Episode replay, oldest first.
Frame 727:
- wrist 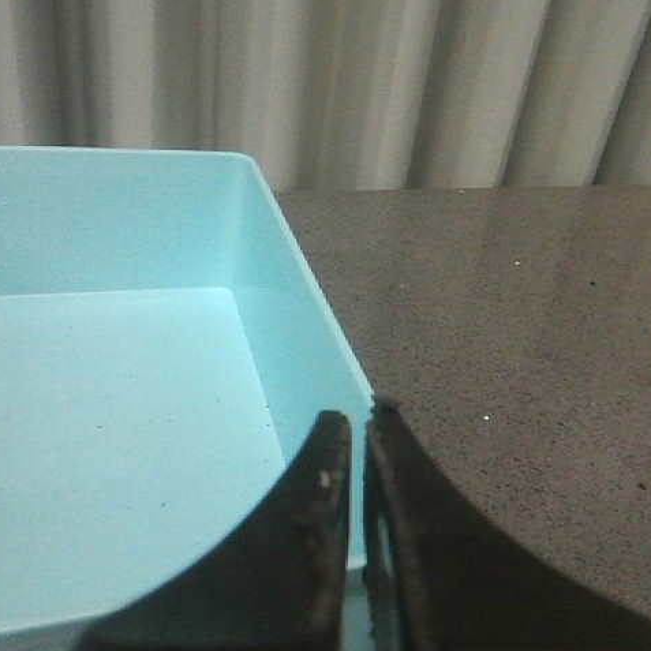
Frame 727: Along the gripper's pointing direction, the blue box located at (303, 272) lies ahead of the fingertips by 7.8 inches.
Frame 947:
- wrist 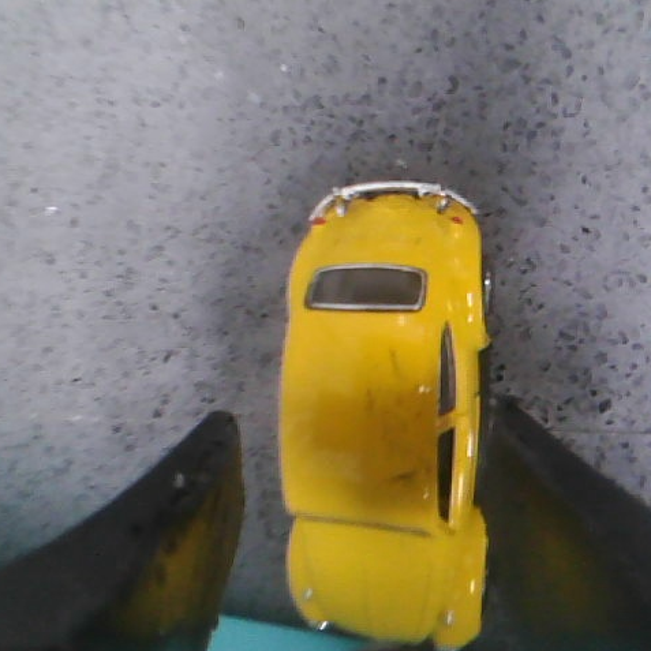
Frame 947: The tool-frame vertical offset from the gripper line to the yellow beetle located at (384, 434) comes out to 0.3 inches up.
